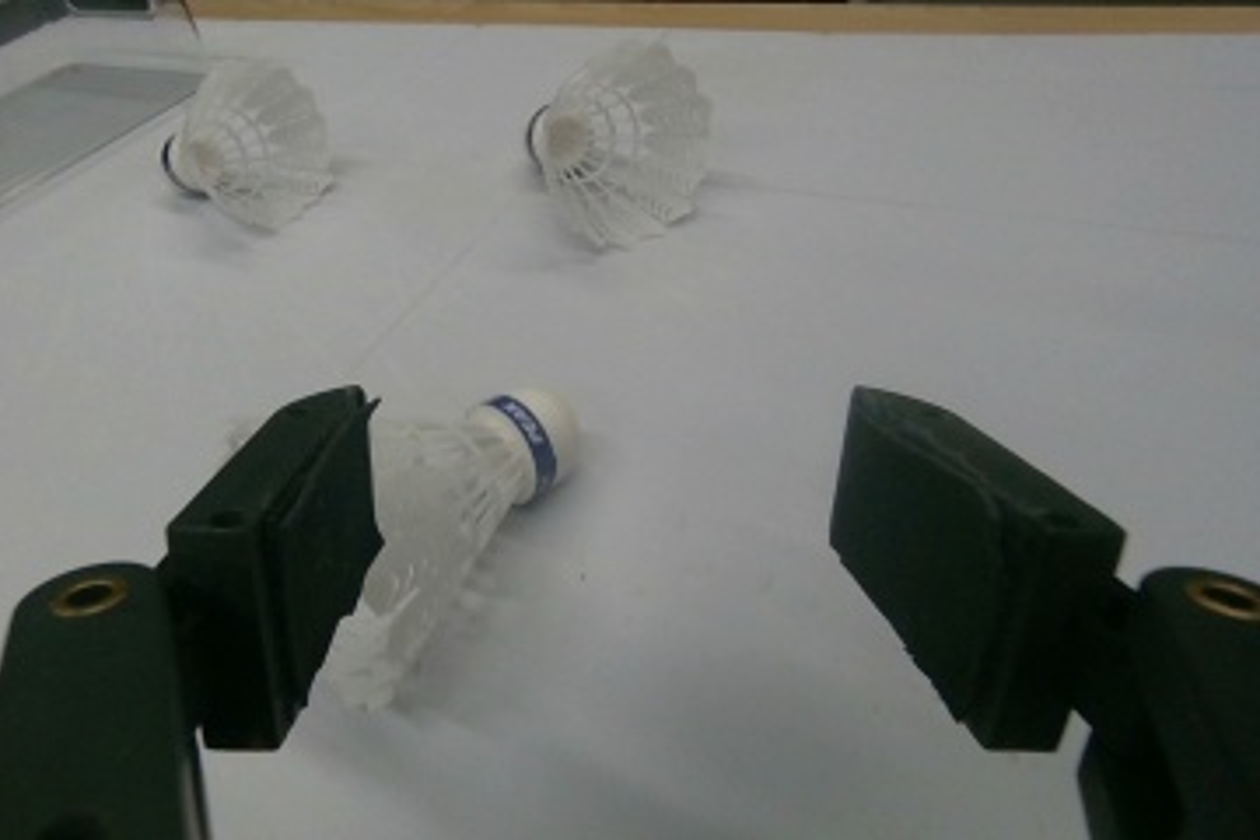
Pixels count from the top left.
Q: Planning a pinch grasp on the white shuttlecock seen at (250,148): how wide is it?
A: 6.3 cm wide.
